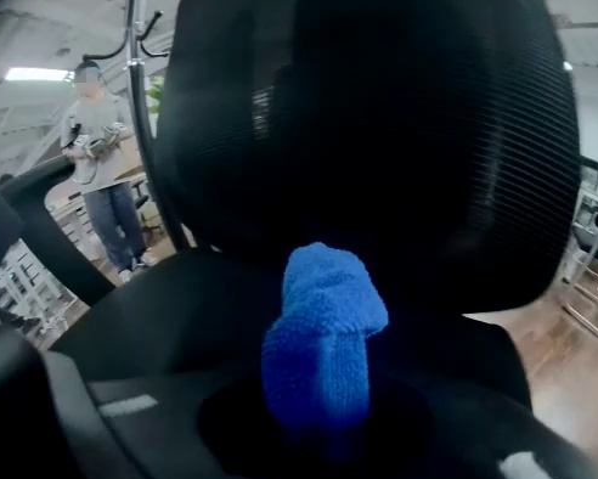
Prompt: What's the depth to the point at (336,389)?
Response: approx. 55 mm

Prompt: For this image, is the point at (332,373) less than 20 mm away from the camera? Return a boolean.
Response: false

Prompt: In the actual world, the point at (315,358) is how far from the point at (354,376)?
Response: approx. 19 mm

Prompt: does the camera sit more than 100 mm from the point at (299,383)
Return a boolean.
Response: false

